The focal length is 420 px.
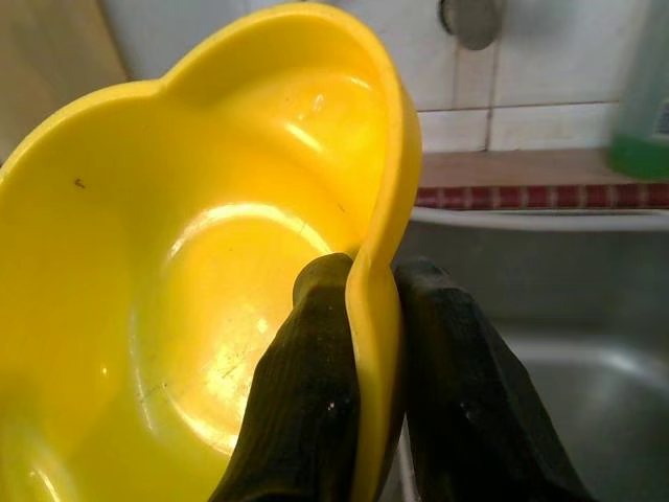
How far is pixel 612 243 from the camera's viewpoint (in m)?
0.28

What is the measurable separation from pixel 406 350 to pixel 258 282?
69 mm

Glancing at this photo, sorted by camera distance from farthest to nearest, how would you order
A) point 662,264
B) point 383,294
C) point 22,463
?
point 662,264
point 22,463
point 383,294

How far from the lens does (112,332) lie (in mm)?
142

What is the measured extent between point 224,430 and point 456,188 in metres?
0.25

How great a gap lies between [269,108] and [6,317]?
3.94 inches

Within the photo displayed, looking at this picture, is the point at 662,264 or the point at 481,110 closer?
the point at 662,264

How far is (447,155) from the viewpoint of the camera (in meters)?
0.37

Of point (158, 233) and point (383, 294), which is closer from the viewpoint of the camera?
point (383, 294)

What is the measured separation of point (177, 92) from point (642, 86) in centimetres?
31.0

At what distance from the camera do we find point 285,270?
128mm

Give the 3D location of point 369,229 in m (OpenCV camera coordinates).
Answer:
(0.006, -0.002, 0.063)

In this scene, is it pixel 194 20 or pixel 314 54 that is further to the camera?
pixel 194 20

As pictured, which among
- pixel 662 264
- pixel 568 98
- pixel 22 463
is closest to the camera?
pixel 22 463

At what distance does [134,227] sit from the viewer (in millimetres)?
135

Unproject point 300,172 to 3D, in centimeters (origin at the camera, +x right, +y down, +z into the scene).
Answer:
(-0.9, -2.1, 12.1)

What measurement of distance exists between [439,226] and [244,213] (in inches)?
8.05

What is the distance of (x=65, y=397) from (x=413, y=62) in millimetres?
319

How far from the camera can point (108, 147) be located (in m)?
0.12

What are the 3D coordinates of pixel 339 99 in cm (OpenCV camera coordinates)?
(0.2, -3.6, 10.4)

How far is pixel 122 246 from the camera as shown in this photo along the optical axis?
5.38 inches

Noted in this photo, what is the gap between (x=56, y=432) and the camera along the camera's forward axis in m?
0.13

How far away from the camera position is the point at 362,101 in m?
0.10
